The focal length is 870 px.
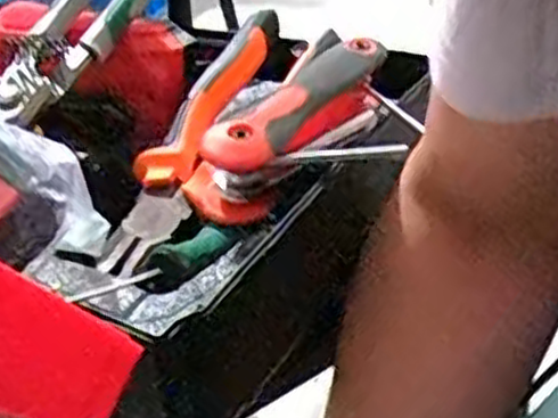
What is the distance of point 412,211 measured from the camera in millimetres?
383

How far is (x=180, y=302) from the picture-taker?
32.3cm

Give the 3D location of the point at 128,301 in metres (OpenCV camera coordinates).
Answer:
(-0.057, 0.035, 0.324)

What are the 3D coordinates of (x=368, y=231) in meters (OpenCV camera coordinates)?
(0.042, 0.011, 0.407)

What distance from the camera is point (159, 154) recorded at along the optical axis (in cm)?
40.6

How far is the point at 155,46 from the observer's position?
0.440 m

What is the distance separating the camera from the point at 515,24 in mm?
210

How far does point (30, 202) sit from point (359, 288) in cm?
17.1

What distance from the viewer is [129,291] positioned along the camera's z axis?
0.325m

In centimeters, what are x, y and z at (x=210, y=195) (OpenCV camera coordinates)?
(-3.0, -0.6, 38.1)

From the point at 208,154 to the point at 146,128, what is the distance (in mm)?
95

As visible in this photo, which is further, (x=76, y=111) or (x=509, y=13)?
(x=76, y=111)

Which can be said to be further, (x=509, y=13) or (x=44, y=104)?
(x=44, y=104)

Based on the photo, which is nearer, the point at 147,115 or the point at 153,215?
the point at 153,215

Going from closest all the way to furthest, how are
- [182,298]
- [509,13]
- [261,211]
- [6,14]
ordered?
[509,13]
[182,298]
[261,211]
[6,14]

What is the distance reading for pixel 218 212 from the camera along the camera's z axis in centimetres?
37.3

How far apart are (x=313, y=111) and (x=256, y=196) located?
0.149 feet

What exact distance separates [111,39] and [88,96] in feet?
0.106

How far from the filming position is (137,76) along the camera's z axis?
17.06 inches

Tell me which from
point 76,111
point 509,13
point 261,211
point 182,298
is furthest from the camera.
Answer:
point 76,111

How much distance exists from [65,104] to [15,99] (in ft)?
0.075

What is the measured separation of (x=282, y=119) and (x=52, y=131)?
0.360 ft

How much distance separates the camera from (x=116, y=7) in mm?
432
